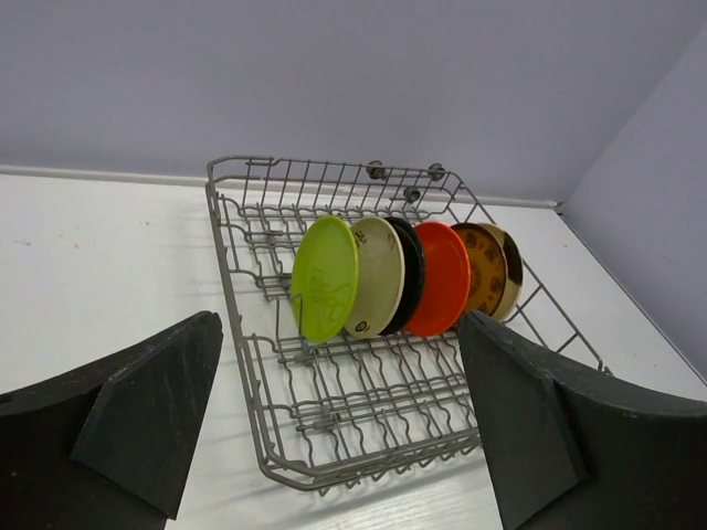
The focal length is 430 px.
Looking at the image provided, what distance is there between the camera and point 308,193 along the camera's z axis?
2.405ft

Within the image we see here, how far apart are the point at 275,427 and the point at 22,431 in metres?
0.363

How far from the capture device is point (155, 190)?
0.635 meters

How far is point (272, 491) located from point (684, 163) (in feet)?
2.884

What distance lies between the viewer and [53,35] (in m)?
0.501

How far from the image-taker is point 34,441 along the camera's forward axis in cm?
6.5

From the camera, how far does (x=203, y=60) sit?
567 mm

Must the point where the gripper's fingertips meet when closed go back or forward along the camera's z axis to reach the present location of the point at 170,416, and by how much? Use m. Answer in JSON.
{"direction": "back", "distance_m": 0.039}

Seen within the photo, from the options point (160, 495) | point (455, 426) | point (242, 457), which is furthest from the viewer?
point (455, 426)

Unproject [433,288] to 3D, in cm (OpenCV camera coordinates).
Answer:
(9.8, 2.3, 55.4)

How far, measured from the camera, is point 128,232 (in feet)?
1.852

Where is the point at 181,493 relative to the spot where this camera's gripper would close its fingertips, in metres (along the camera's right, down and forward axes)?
(-0.042, 0.045, -0.031)

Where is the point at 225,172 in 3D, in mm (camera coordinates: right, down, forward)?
(-207, -155, 682)

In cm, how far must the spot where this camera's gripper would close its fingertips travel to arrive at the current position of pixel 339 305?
31.7

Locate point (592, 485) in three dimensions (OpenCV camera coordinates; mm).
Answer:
(37, 34, 68)

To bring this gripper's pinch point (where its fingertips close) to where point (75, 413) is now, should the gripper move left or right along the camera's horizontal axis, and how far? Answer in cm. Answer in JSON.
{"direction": "left", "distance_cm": 4.3}

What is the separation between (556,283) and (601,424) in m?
0.779

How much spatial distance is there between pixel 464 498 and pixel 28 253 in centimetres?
56.2

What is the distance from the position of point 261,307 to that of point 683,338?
30.00 inches

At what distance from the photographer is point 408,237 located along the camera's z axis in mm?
505

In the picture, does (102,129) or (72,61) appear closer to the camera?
(72,61)

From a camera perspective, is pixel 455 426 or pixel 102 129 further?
pixel 102 129

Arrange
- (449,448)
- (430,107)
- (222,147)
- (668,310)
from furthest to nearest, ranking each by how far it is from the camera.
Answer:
(668,310), (430,107), (222,147), (449,448)

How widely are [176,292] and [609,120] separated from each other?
0.873m

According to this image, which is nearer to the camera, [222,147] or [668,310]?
[222,147]

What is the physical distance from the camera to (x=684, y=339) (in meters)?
0.783

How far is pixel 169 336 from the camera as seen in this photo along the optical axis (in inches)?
4.54
